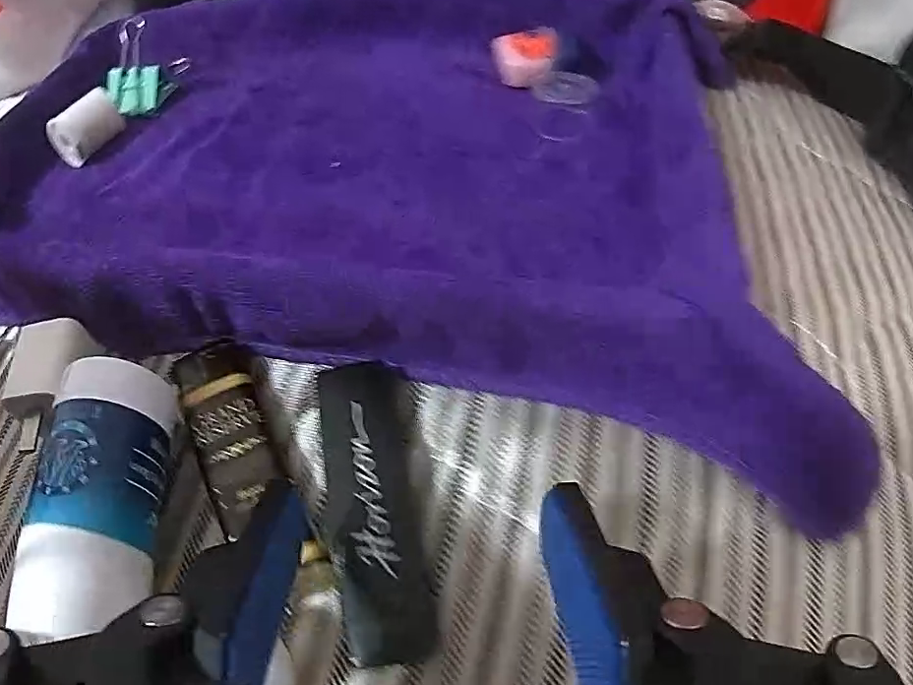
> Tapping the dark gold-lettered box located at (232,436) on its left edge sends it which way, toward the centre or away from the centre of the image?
toward the centre
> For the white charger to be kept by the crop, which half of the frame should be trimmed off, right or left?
right
